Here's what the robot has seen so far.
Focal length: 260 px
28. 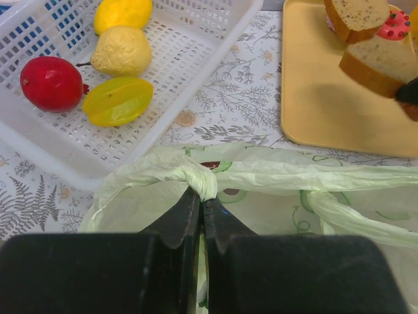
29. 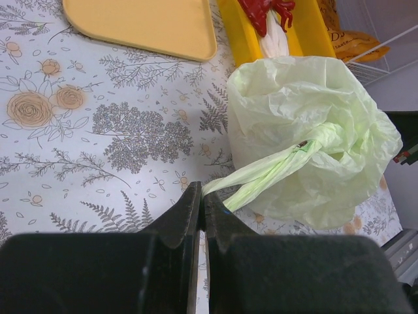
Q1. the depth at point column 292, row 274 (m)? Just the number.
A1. 0.03

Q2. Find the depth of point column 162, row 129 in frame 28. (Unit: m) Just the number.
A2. 0.26

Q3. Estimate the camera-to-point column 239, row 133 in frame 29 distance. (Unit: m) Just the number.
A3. 0.27

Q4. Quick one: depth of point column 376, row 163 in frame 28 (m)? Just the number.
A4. 0.36

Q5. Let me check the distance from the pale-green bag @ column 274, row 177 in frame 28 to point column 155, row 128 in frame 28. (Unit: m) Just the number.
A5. 0.13

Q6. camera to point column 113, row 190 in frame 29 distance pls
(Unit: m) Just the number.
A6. 0.29

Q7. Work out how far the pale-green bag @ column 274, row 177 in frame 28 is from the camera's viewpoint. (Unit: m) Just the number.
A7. 0.20

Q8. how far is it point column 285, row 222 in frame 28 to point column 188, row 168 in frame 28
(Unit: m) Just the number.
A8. 0.22

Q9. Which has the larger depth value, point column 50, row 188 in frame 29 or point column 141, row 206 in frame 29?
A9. point column 141, row 206 in frame 29

